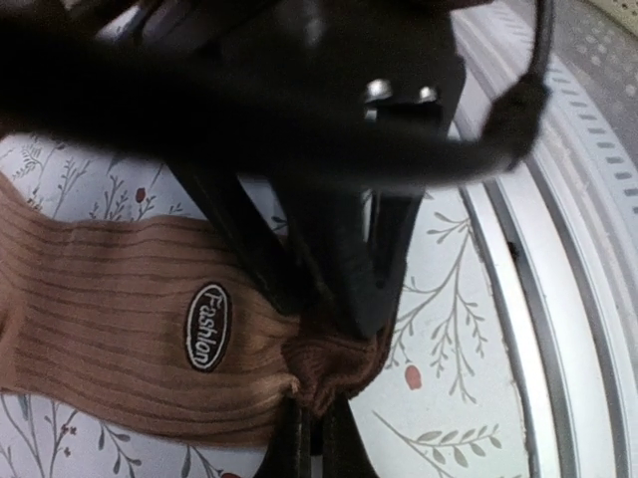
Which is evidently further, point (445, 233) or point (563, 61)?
point (563, 61)

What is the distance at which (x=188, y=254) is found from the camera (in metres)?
0.12

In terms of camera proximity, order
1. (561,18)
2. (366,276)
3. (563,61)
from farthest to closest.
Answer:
(561,18) → (563,61) → (366,276)

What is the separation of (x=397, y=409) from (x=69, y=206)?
17.4 centimetres

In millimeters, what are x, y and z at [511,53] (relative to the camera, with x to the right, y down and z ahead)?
(132, -122, 181)

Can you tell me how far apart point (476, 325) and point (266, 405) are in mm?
77

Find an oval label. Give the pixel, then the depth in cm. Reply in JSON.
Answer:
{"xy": [207, 327], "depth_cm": 11.1}

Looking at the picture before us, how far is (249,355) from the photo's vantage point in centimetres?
10.7

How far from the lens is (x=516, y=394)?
9.7cm

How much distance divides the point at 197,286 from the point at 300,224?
0.220 feet

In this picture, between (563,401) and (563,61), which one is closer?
(563,401)

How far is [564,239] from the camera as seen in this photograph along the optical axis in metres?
0.12

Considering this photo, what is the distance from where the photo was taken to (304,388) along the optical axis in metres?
0.10

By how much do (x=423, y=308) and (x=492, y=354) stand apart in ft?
0.10

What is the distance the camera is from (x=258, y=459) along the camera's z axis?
3.67 inches

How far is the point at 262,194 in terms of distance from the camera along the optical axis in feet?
0.45

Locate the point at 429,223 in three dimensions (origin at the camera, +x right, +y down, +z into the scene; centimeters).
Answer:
(4.4, -0.4, 12.9)

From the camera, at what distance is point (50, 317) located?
0.12m
